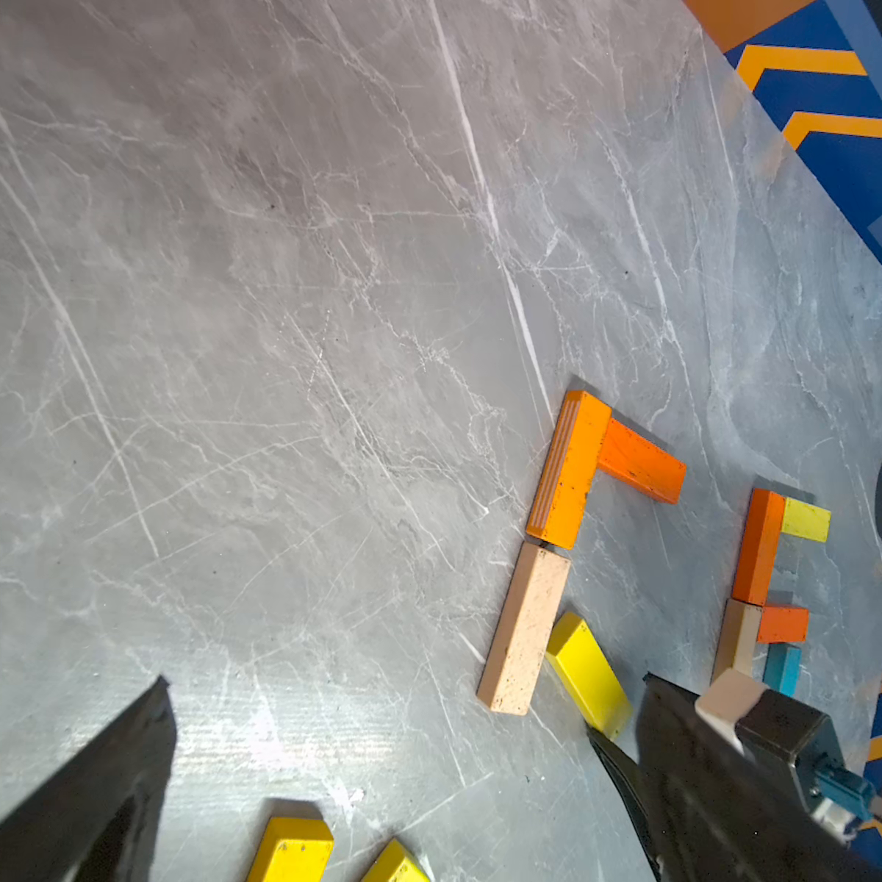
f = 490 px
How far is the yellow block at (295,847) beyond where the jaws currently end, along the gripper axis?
57 mm
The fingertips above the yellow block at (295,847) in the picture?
yes
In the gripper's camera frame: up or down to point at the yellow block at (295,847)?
down
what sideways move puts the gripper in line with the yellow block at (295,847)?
left by 51 mm
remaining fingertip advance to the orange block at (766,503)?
281 mm
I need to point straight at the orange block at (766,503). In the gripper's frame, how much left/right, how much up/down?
right by 299 mm; down by 147 mm
